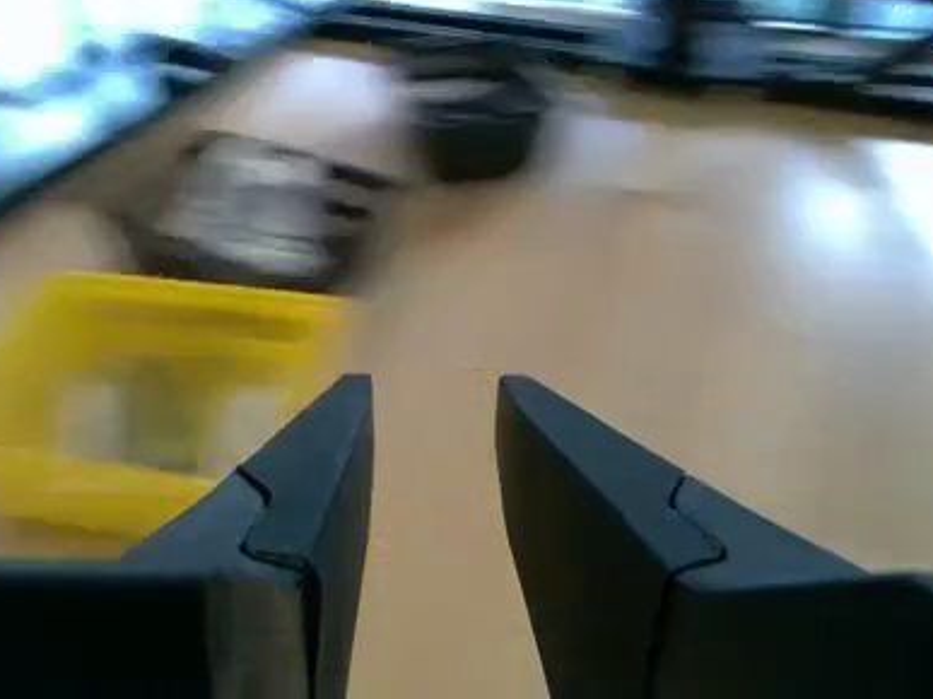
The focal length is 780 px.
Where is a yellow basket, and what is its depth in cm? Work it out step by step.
Pixel: (80, 430)
Edge pixels: (4, 512), (233, 288)
Size in the image = sqrt((233 - 4)**2 + (512 - 288)**2) = 320 px
Real size ~ 13.2 cm
Distance = focal length * real size / size in the image = 780 * 13.2 / 320 = 32.2 cm
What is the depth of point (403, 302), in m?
0.44
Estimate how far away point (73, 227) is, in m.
0.52
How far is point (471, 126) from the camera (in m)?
0.50
